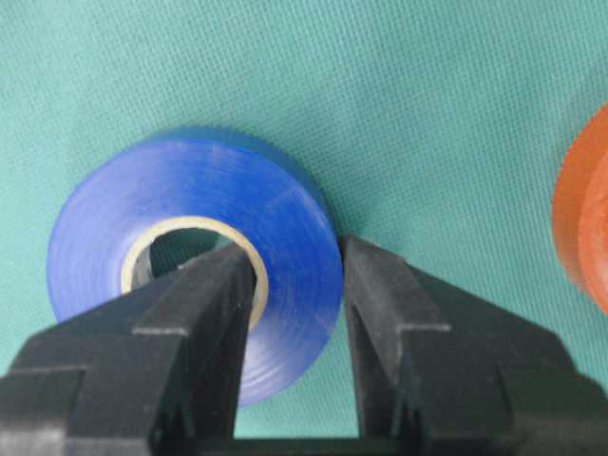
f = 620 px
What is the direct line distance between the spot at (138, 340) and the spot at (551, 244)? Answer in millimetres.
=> They're about 127 millimetres apart.
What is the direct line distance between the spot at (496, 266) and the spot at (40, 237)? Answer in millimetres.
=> They're about 128 millimetres apart.
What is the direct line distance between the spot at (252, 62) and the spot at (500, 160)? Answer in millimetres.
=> They're about 71 millimetres apart.
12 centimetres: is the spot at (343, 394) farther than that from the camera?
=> yep
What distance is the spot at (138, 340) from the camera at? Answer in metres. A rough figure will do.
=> Its depth is about 0.09 metres.
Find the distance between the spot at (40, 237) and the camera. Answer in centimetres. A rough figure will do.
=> It's roughly 17 centimetres from the lens.
